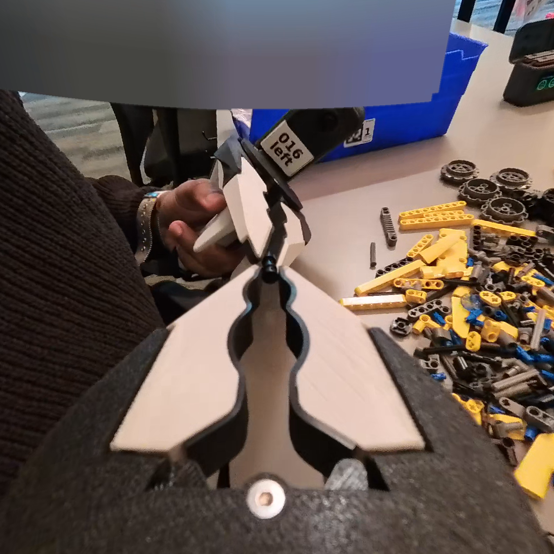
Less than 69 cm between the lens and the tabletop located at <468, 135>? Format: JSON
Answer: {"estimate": true}
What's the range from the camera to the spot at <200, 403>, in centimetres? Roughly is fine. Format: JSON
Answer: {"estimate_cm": 7}
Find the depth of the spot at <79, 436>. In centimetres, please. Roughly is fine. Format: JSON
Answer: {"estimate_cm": 6}
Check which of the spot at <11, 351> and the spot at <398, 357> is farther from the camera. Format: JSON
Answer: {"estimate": "spot at <11, 351>"}
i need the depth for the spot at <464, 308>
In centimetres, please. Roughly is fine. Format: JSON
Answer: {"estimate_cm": 25}
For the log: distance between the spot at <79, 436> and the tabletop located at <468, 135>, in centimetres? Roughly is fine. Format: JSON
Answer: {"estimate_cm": 55}
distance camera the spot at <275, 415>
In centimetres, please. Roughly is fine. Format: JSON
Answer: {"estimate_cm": 21}
